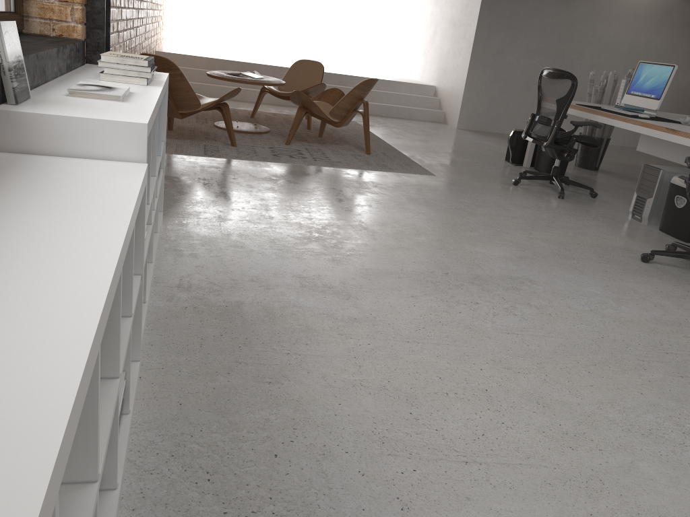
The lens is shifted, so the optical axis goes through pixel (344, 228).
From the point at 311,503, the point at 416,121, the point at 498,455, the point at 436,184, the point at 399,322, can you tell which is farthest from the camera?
the point at 416,121

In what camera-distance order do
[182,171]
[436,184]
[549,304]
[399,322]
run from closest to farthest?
[399,322]
[549,304]
[182,171]
[436,184]

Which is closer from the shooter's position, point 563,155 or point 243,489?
point 243,489

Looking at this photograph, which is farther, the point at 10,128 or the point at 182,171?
the point at 182,171

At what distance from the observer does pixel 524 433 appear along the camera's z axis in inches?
74.7

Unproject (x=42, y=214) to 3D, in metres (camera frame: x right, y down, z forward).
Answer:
(-0.62, -0.03, 1.23)

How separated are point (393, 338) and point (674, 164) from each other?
7719 mm

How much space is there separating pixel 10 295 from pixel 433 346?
1.74 meters

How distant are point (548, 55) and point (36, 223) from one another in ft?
29.6

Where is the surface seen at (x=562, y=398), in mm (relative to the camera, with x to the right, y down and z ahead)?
(773, 607, 2123)

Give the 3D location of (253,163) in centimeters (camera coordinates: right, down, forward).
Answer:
(-76, -54, 497)

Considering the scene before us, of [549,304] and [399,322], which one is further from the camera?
[549,304]

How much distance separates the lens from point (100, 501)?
53.1 inches

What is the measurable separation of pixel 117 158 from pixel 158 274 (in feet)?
3.35

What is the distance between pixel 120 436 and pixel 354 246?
195 cm

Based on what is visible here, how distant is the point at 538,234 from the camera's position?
13.4ft

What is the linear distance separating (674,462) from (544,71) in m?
4.31

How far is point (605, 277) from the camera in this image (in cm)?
343

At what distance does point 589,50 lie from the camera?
9114 millimetres

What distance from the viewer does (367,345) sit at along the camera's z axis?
7.55 ft

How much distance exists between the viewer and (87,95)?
1989 mm

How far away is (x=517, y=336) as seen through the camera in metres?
2.55

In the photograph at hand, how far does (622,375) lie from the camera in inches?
92.5
